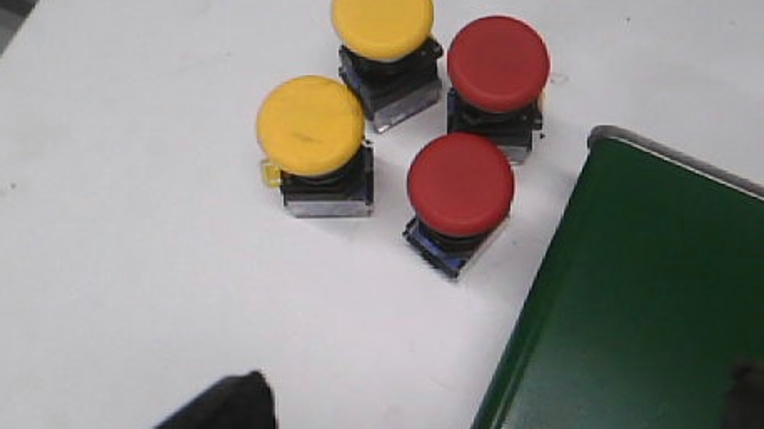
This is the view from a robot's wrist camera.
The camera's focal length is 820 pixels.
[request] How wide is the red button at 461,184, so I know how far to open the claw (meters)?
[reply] 0.037 meters
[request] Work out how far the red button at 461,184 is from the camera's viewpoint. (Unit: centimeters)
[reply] 28.5 centimeters
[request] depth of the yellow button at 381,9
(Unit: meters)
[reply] 0.302 meters
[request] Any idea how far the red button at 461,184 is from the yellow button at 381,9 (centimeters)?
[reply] 7.4 centimeters
